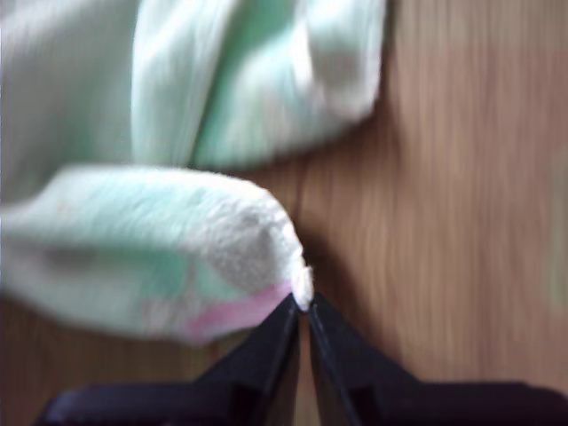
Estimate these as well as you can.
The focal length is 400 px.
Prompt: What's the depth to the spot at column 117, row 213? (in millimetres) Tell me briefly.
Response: Roughly 135 mm.

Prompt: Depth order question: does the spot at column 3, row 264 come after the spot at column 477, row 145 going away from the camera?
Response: yes

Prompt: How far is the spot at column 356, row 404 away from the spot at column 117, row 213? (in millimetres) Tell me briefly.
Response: Around 101 mm.

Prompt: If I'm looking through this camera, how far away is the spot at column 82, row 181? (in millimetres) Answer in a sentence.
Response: The camera is 143 mm from the spot at column 82, row 181.

